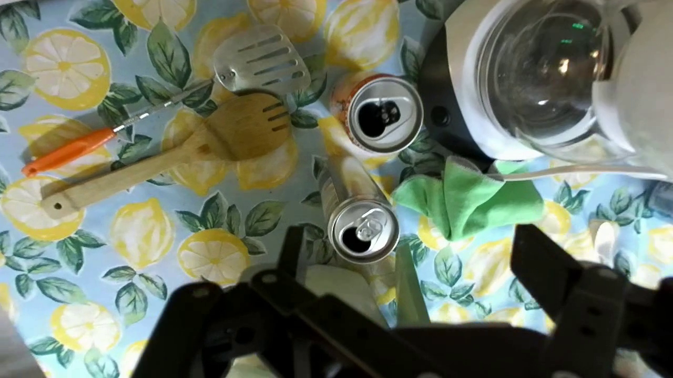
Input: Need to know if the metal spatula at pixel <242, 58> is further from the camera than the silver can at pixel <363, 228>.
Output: yes
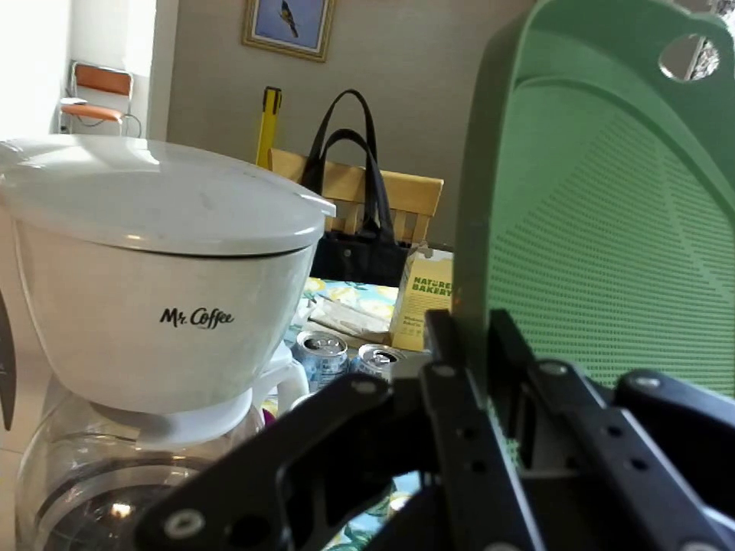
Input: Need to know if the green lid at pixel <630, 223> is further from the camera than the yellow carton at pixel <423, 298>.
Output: no
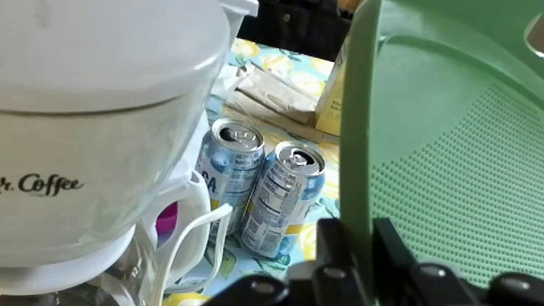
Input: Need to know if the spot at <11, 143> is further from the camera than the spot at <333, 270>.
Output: yes
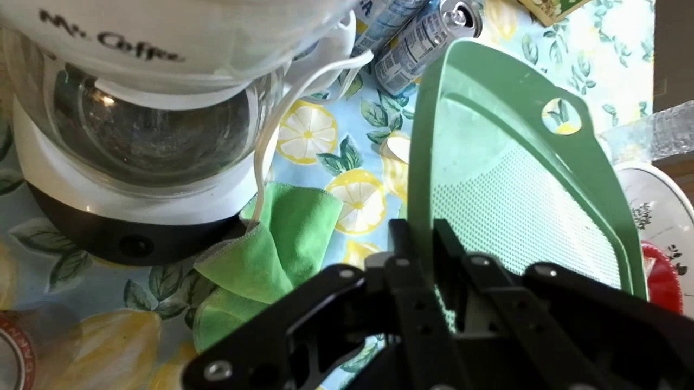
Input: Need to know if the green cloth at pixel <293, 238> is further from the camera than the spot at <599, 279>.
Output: yes
